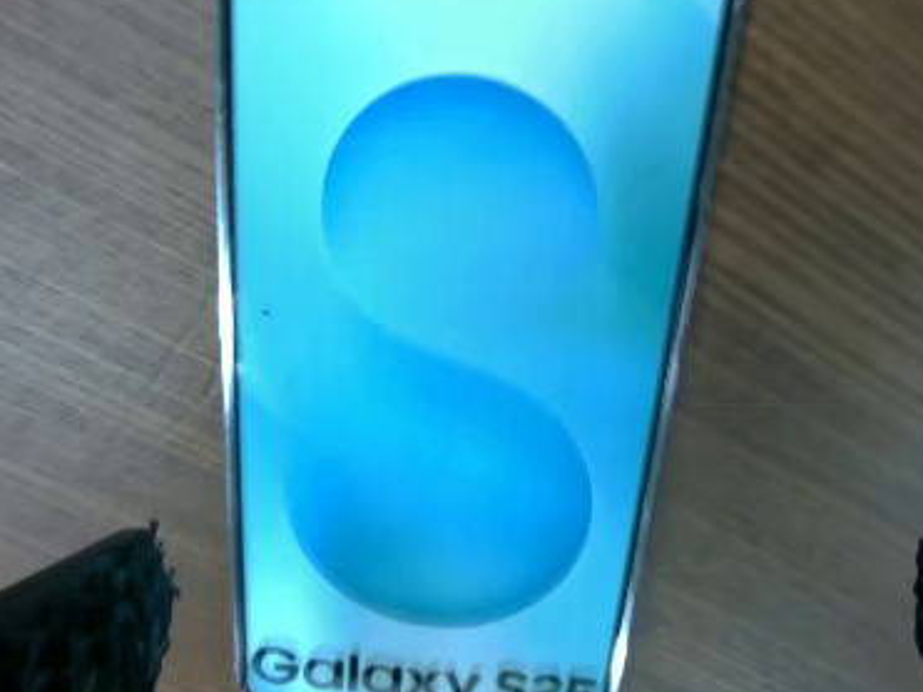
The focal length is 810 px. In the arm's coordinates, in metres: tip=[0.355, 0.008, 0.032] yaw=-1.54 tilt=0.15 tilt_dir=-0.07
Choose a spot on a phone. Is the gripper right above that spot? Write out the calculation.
Phone: at (483, 18)
Going straight down, the gripper lands at: (550, 429)
Error right in the picture ≈ -0.009 m
Error up in the picture ≈ 0.063 m
Picture right, in the arm's axes = (cos(yaw), sin(yaw)) = (cos(-1.54), sin(-1.54)) = (0.031, -1.000)
Picture up, in the arm's axes = (-sin(yaw), cos(yaw)) = (1.000, 0.031)
Move = error right × picture right + error up × picture up = -0.009 × (0.031, -1.000) + 0.063 × (1.000, 0.031) = (0.063, 0.011) m
New position = tip + move = (0.355, 0.008) + (0.063, 0.011) = (0.418, 0.019) m
Length of the move = √(0.063² + 0.011²) = 0.064 m
Lined up (within 0.02 m)? 0.064 ≥ 0.02, so no
